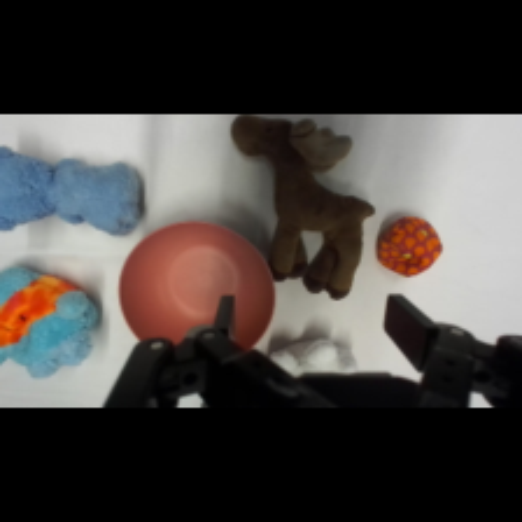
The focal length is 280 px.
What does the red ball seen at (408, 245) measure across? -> About 6.7cm across.
